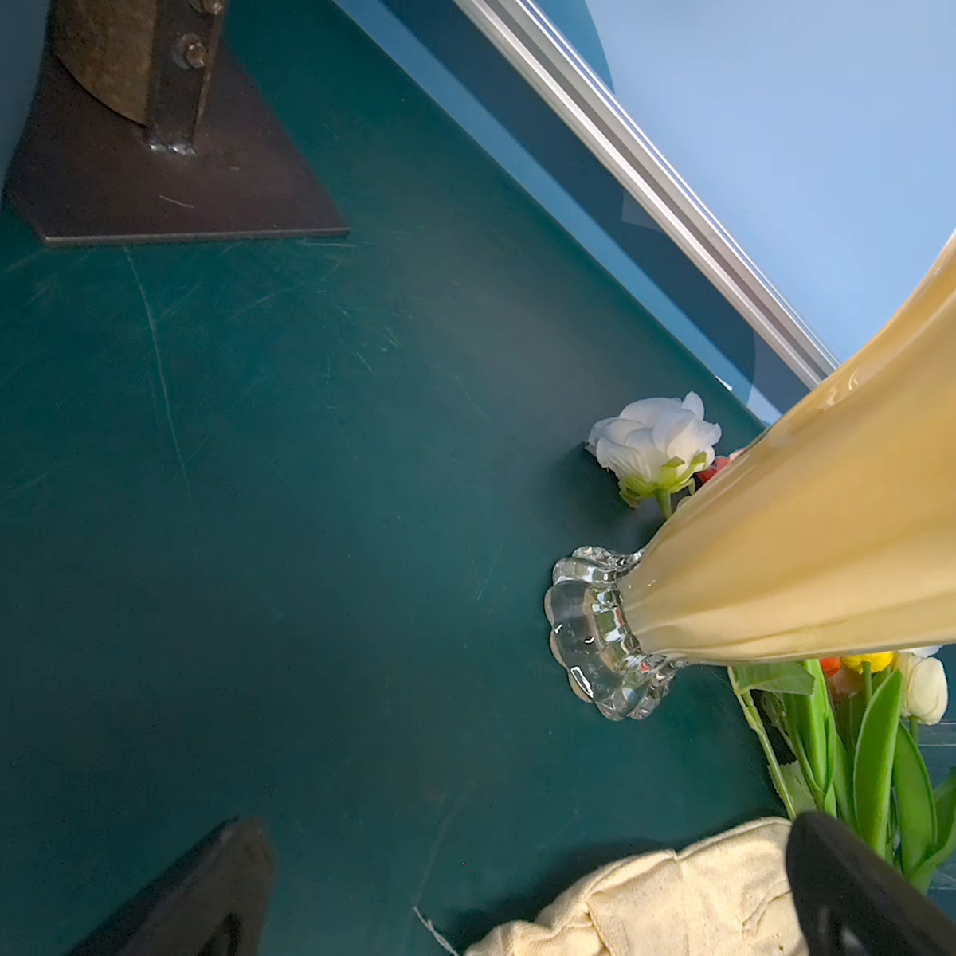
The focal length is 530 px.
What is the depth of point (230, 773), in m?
0.16
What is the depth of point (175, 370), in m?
0.20
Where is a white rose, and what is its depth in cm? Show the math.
Pixel: (656, 443)
Opposite edges: (618, 479), (702, 417)
Span in the image = sqrt((702 - 618)^2 + (479 - 417)^2) = 104 px
True span: about 5.8 cm
Depth = focal length * true span / span in the image = 530 * 5.8 / 104 = 29.6 cm
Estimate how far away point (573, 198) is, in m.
0.45
